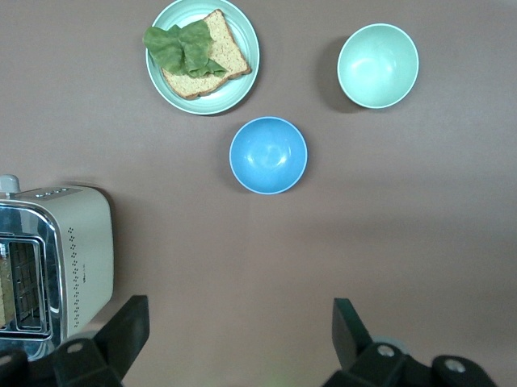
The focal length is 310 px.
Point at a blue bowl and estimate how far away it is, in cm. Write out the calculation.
Pixel: (268, 156)
Endpoints: (229, 156), (308, 156)
Size in pixels = 308 − 229 = 79 px
Real size ≈ 13.8 cm
Distance = focal length × real size ÷ size in pixels = 310 × 13.8 ÷ 79 = 54.2 cm
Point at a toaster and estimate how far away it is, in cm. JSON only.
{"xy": [56, 258], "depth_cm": 45.1}
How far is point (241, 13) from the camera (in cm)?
53.1
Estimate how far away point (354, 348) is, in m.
0.116
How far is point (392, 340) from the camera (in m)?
0.661
